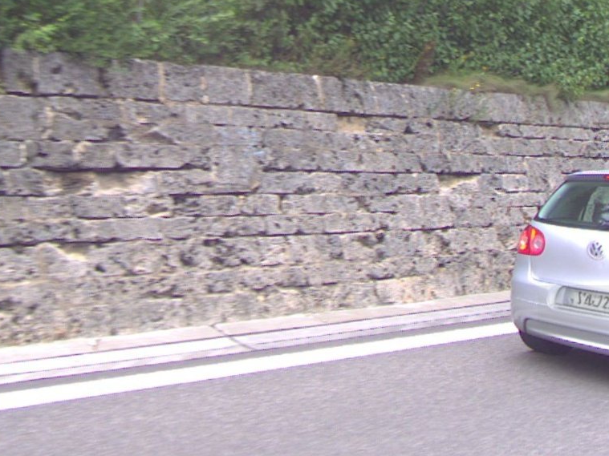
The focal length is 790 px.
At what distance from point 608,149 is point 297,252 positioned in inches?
225

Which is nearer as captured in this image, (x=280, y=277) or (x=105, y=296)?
(x=105, y=296)

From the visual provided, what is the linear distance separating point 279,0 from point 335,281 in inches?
108

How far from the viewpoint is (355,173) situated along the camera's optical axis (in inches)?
324

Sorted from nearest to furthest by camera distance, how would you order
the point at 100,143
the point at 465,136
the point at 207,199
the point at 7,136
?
the point at 7,136 < the point at 100,143 < the point at 207,199 < the point at 465,136

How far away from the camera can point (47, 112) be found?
6.17 meters

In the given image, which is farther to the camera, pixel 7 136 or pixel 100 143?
pixel 100 143

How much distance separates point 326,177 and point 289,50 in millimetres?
1396

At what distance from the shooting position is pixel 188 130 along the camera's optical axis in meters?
6.97

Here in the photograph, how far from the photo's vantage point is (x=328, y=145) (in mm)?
8044

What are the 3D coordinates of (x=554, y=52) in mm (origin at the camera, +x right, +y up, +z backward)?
(3226, 2235, -10875)

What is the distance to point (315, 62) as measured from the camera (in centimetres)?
821

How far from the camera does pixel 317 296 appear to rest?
7.61m

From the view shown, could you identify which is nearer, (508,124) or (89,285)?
(89,285)

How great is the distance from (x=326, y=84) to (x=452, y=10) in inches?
94.3

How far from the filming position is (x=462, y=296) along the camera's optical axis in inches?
205

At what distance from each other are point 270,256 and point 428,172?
246 cm

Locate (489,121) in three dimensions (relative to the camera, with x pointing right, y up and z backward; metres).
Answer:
(2.16, 1.24, -9.80)

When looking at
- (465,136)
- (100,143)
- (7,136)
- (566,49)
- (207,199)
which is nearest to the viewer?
(7,136)

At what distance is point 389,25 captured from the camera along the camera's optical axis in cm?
904

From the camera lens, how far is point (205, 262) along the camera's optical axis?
684 centimetres

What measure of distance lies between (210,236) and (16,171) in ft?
6.07

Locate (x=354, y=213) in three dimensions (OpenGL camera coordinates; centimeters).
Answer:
(47, 14, -816)
